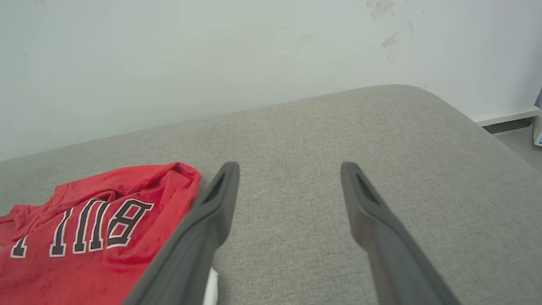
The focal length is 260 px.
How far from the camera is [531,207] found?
0.233 meters

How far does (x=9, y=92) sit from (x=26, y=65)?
100 millimetres

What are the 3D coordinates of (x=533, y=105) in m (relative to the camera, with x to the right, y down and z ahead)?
(0.847, -0.152, 0.752)

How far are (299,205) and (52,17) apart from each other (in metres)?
0.671

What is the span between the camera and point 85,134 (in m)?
0.729

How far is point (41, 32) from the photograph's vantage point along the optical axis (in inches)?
22.64

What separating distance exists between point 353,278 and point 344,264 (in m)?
0.014

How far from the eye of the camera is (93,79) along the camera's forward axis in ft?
2.106

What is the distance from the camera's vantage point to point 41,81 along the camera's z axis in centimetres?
63.9

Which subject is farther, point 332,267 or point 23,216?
point 23,216

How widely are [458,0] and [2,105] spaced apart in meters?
1.164

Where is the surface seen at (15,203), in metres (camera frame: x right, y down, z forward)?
(-0.377, 0.074, 0.382)

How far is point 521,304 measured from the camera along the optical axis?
0.572 feet

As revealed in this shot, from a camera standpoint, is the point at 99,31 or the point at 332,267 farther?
the point at 99,31

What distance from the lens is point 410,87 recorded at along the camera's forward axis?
18.97 inches

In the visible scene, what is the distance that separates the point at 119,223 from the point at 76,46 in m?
0.542

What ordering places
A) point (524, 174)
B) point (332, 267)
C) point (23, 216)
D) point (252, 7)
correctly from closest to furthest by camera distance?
point (332, 267) → point (524, 174) → point (23, 216) → point (252, 7)

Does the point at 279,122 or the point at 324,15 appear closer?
the point at 279,122

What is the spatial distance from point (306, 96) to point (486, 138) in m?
0.440

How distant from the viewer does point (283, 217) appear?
0.893 feet

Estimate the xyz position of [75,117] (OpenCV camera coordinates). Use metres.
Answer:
(-0.519, -0.094, 0.698)

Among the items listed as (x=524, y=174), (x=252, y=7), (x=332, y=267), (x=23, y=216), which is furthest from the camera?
(x=252, y=7)

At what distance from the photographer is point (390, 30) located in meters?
0.604
